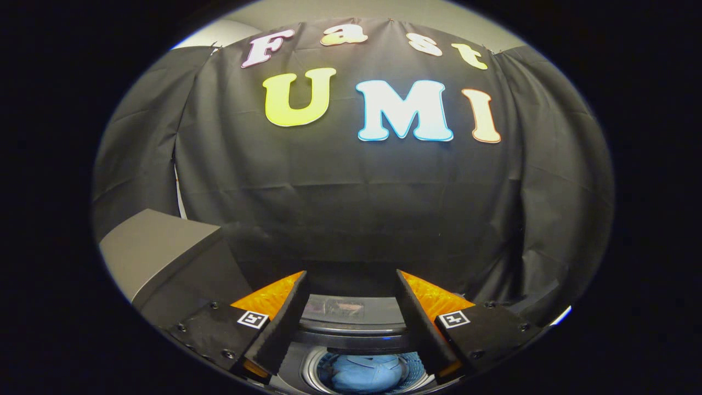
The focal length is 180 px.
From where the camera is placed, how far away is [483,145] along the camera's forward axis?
56.4cm

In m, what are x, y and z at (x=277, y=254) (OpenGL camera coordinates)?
(-0.352, -0.254, -0.728)

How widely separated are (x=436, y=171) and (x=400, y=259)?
443 millimetres

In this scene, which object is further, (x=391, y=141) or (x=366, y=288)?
(x=366, y=288)

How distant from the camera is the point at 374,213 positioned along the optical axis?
681 millimetres

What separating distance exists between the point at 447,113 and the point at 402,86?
211 mm

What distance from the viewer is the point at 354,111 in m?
0.587

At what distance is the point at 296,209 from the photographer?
0.691 metres

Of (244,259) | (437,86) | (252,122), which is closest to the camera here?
(437,86)

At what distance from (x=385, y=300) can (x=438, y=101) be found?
0.753 meters

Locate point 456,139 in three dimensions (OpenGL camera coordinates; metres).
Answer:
(0.385, 0.290, -0.567)

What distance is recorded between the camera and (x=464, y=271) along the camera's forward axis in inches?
29.77

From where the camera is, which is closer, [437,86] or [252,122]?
[437,86]

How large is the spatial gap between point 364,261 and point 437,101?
811 millimetres

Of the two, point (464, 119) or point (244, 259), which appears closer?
point (464, 119)

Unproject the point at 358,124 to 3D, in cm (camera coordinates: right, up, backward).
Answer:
(0.9, 34.1, -60.0)

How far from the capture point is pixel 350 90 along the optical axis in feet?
1.841

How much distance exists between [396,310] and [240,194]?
0.721 meters

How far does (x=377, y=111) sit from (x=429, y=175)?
0.336m

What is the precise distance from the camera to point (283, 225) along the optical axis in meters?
0.705

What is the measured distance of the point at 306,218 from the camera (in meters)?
0.701

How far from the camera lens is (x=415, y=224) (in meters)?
0.677

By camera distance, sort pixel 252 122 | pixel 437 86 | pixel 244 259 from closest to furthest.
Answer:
pixel 437 86 → pixel 252 122 → pixel 244 259
